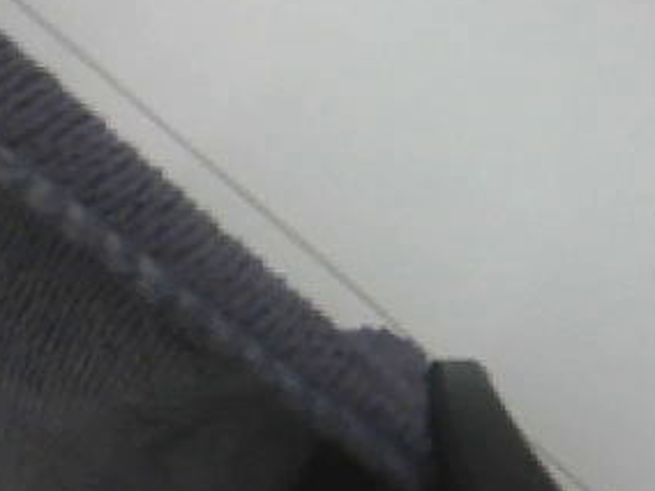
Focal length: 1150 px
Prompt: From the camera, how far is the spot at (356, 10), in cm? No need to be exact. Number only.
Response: 47

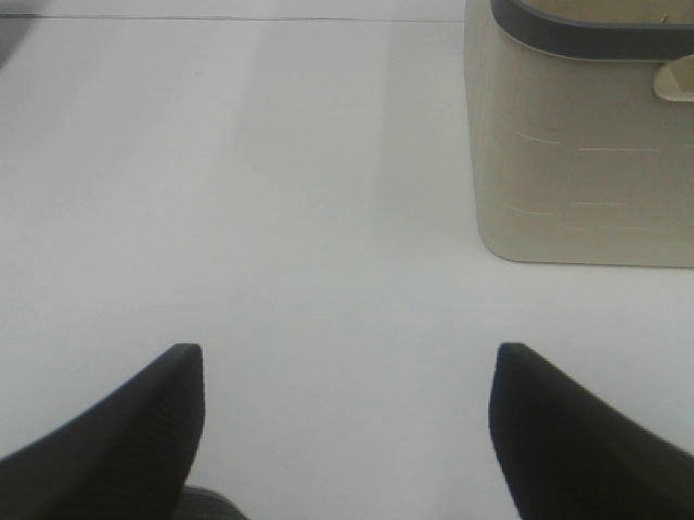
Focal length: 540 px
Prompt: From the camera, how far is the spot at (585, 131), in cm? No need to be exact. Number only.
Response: 32

